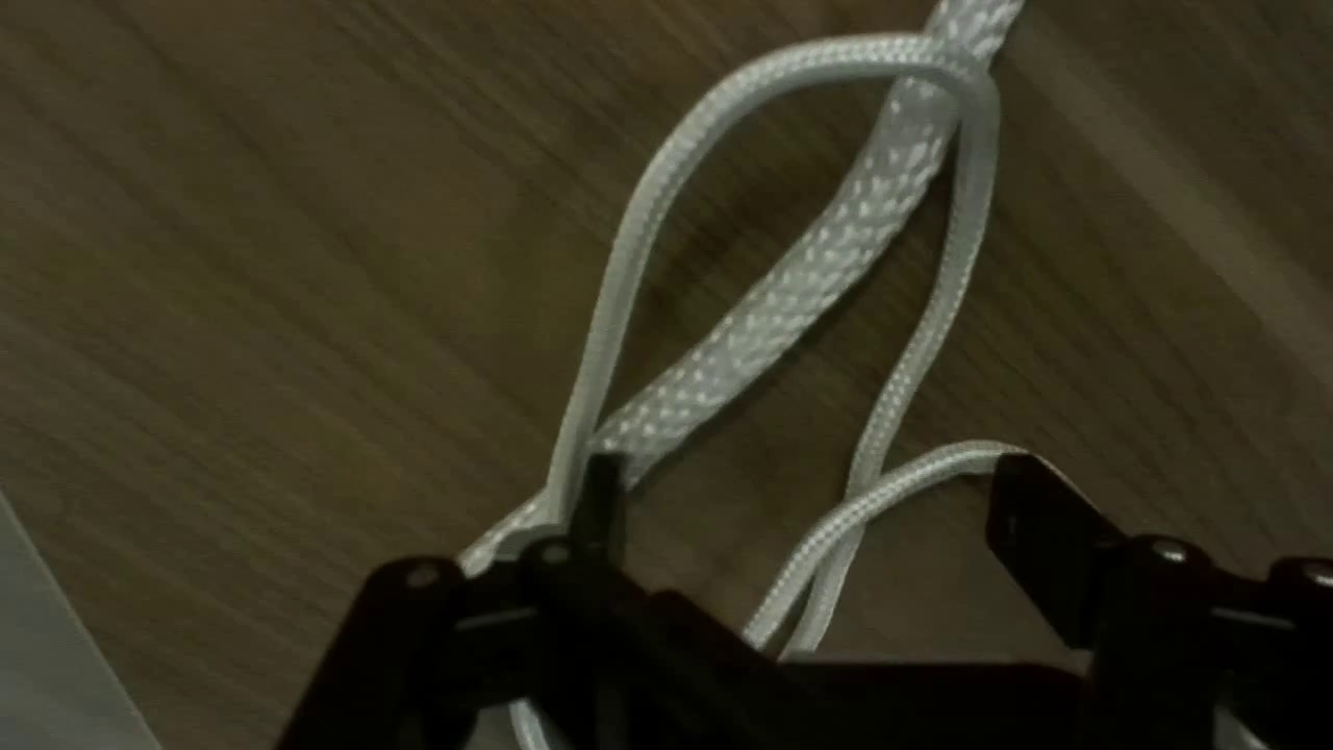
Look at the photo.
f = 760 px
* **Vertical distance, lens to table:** 15.0 centimeters
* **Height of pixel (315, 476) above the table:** 0.0 centimeters
